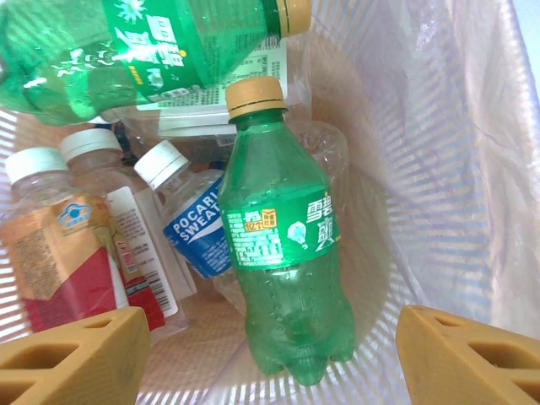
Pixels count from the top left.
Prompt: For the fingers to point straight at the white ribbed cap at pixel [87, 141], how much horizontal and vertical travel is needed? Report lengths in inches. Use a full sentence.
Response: The horizontal and vertical correction to target the white ribbed cap at pixel [87, 141] is 5.2 inches left and 0.3 inches up.

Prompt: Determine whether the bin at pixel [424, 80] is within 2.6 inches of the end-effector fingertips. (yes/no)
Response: no

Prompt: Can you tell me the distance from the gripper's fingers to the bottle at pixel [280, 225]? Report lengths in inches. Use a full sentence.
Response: The gap between the jaw tips and the bottle at pixel [280, 225] is about 2.6 inches.

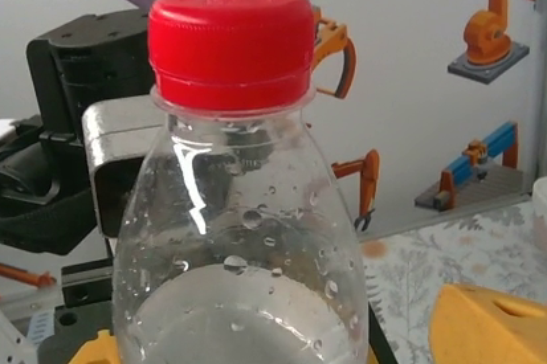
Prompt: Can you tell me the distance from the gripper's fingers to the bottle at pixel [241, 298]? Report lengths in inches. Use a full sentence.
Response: The gap between the jaw tips and the bottle at pixel [241, 298] is about 0.4 inches.

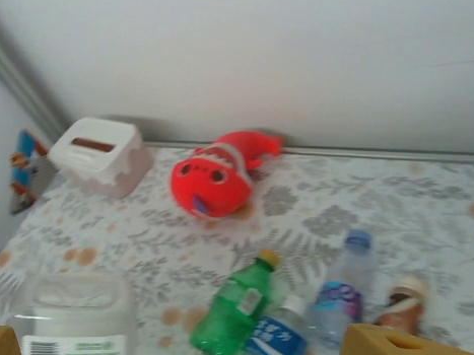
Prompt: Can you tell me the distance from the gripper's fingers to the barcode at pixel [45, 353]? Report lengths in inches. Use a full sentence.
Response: The gap between the jaw tips and the barcode at pixel [45, 353] is about 5.4 inches.

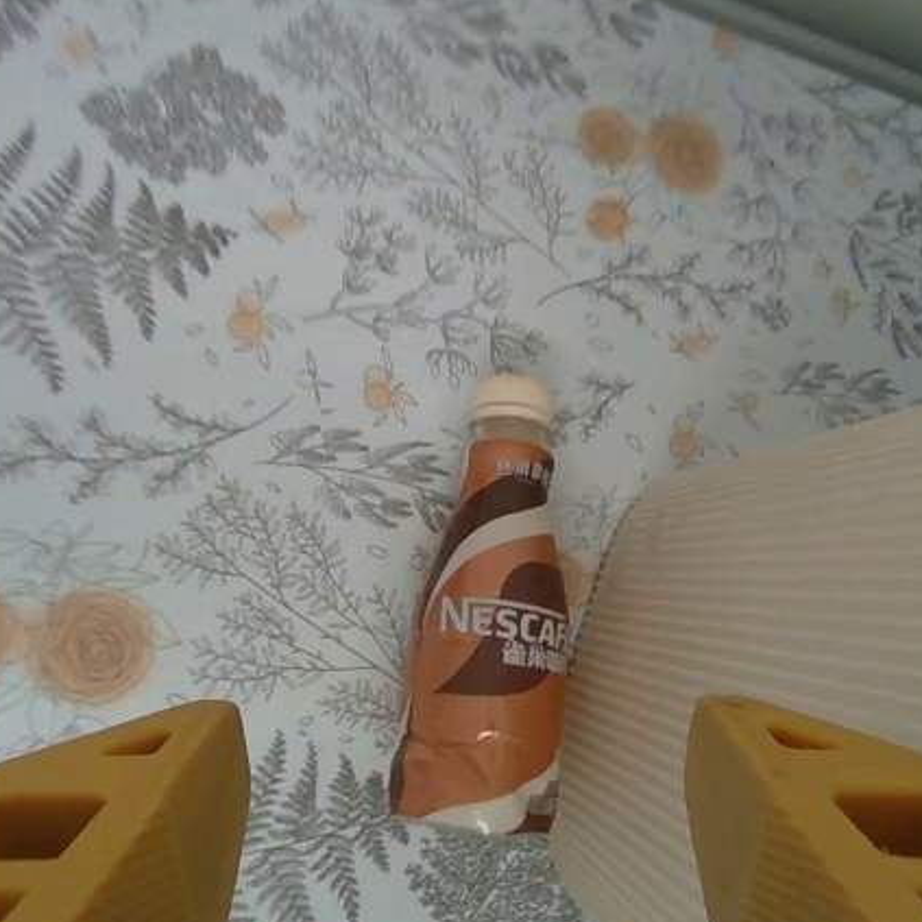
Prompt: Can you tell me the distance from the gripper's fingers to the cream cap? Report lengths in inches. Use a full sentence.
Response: The gap between the jaw tips and the cream cap is about 9.6 inches.

